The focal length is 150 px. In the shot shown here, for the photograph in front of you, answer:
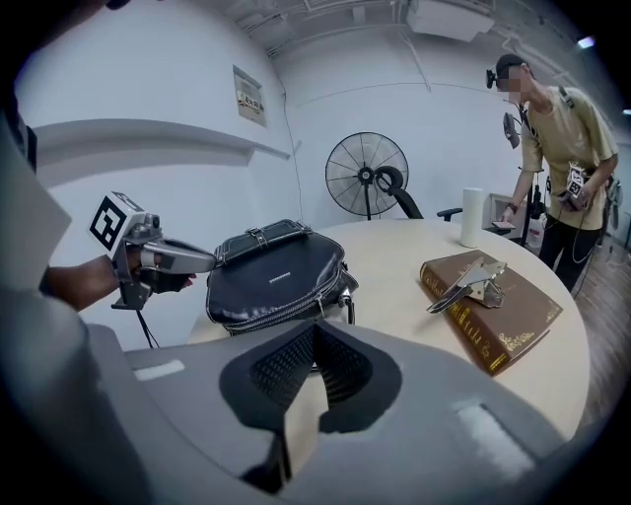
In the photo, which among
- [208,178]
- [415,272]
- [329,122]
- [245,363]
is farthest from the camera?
[329,122]

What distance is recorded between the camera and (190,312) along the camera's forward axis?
0.622 m

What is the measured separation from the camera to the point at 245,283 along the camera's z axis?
22.7 centimetres

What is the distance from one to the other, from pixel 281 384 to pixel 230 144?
1303mm

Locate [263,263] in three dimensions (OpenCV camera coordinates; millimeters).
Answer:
(-103, 32, 281)

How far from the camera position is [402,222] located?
671 mm

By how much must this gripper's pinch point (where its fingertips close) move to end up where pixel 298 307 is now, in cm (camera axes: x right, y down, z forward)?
(-1.9, 3.3, 9.7)

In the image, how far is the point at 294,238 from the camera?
34.3 centimetres

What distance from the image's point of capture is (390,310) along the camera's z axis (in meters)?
0.229

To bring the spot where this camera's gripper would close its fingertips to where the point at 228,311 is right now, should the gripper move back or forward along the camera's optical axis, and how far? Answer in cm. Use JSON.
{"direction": "forward", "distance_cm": 6.6}

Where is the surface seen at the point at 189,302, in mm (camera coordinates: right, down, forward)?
(-678, 294, 629)

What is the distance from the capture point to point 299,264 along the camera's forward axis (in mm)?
274

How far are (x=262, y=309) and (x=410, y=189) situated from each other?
1.762 meters

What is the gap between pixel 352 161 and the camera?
1195mm

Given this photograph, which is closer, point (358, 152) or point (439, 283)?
point (439, 283)

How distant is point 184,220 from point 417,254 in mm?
1051

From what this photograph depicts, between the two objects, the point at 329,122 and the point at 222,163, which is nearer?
the point at 222,163

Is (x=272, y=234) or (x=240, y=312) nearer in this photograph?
(x=240, y=312)

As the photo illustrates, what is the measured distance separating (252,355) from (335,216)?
1.699 metres

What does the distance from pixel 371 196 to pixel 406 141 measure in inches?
29.95

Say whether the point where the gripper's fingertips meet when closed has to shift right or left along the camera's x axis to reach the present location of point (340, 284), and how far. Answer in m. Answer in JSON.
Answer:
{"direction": "right", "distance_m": 0.048}

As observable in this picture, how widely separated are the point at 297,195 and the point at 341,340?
1.835 meters

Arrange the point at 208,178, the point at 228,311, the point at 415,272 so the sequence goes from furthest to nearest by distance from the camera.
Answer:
the point at 208,178, the point at 415,272, the point at 228,311

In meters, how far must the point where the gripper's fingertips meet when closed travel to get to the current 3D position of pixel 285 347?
0.043

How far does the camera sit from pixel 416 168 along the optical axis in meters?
1.293

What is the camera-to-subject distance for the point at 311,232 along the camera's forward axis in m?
0.365

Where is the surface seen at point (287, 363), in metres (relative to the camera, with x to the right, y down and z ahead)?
(-0.015, 0.061, 0.065)
